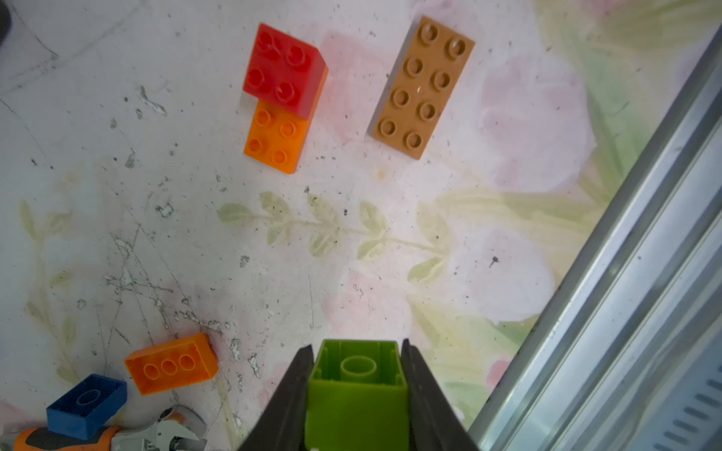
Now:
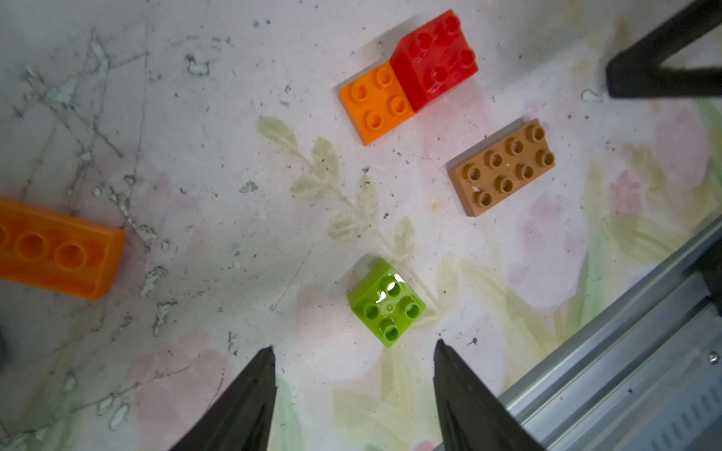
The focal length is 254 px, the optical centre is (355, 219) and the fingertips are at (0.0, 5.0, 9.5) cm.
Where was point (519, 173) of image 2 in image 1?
[434, 86]
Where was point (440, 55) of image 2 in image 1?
[276, 71]
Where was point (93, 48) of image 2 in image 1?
[118, 243]
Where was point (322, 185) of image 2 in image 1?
[285, 225]
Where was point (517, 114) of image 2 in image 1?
[407, 24]
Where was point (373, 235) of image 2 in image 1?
[346, 234]
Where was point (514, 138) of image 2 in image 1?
[409, 60]
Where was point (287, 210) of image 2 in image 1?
[276, 258]
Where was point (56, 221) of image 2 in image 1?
[168, 349]
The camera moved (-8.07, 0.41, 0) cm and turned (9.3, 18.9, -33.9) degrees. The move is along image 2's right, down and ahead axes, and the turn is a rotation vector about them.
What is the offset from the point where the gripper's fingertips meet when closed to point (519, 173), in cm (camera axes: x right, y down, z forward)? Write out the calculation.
Match in image 1: (434, 86)
Lens distortion: small
With the camera's turn undone = (434, 86) rotated by (-9.3, -18.9, 33.9) degrees = (392, 175)
Shift in x = 392 - 519 = -127 px
Pixels from centre = 392 - 355 = 37 px
Depth = (focal length × move right - pixels from centre × move ahead) / shift = (254 × (-8.07) - 37 × 0) / (-127) = (-2049.78 - 0) / (-127) = -2049.78 / (-127) = 16.1 cm
Right of the camera = (x - centre x) × depth / focal length = (519 - 355) × 16.1 / 254 = 10.4 cm
Down from the camera = (y - centre y) × depth / focal length = (173 - 219) × 16.1 / 254 = -2.9 cm
Offset = (right, down, depth) - fingertips = (10.4, -2.9, 16.1) - (0.0, 5.0, 9.5) = (10.4, -7.9, 6.6) cm
Between the fingers? no
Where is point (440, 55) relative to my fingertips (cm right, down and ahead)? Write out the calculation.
Match in image 1: (276, 71)
Lens distortion: small
With the camera's turn undone = (276, 71) rotated by (-9.3, -18.9, 33.9) degrees = (281, 66)
Shift in x = 281 - 440 = -159 px
Pixels from centre = 281 - 355 = -74 px
Depth = (focal length × move right - pixels from centre × move ahead) / shift = (254 × (-8.07) - (-74) × 0) / (-159) = (-2049.78 - 0) / (-159) = -2049.78 / (-159) = 12.9 cm
Right of the camera ≈ 4.3 cm
Down from the camera ≈ -7.8 cm
Offset = (right, down, depth) - fingertips = (4.3, -7.8, 12.9) - (0.0, 5.0, 9.5) = (4.3, -12.8, 3.4) cm
Between the fingers? no
